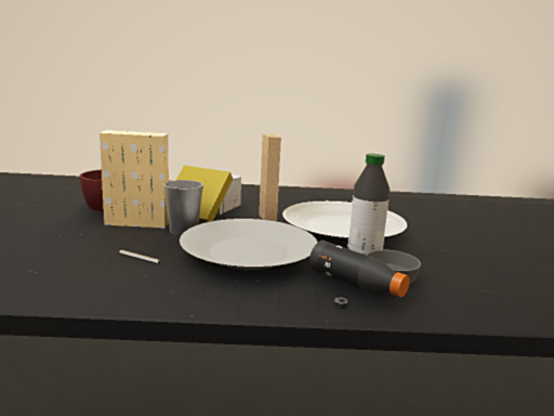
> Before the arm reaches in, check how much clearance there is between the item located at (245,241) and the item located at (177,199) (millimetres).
About 18 mm
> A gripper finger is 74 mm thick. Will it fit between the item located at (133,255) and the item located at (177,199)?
Yes
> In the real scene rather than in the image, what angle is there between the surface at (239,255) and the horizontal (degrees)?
About 0 deg
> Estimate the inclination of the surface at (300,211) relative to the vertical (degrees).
About 68 deg
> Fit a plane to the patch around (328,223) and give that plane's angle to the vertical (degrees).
About 90 deg
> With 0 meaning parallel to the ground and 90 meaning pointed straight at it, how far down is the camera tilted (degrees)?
About 16 deg
